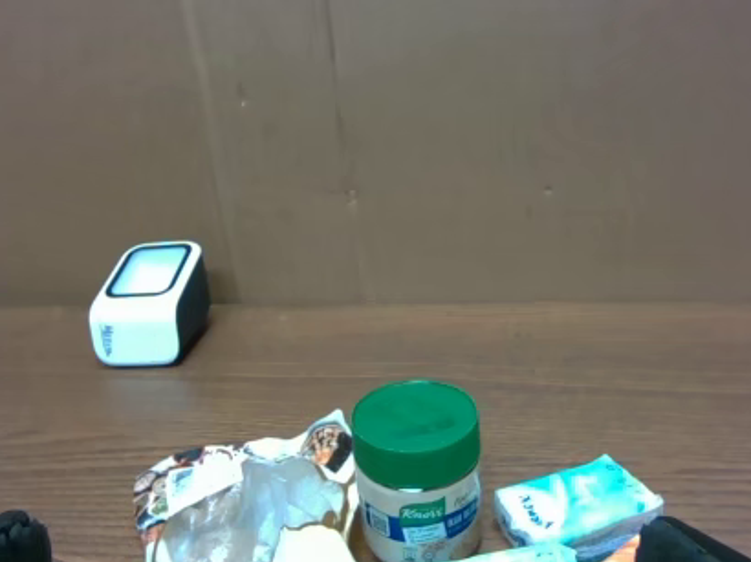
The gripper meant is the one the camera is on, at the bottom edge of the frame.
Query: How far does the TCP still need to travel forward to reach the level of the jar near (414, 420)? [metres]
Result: 0.180 metres
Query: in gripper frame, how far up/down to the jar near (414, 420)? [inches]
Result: 3.7 inches down
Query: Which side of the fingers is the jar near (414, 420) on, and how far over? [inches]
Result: 1.2 inches to the right
